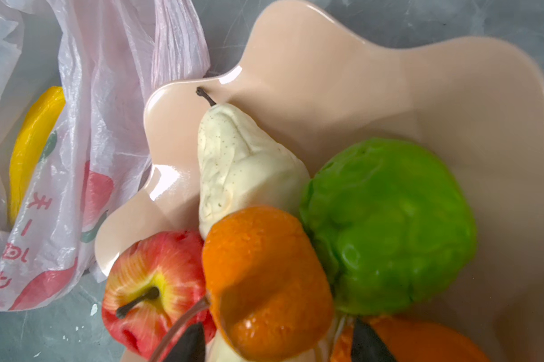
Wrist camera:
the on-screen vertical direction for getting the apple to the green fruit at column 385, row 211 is up
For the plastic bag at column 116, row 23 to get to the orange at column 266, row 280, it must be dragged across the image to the right.
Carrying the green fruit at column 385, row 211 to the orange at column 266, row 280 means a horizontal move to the left in the frame.
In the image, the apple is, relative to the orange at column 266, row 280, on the left.
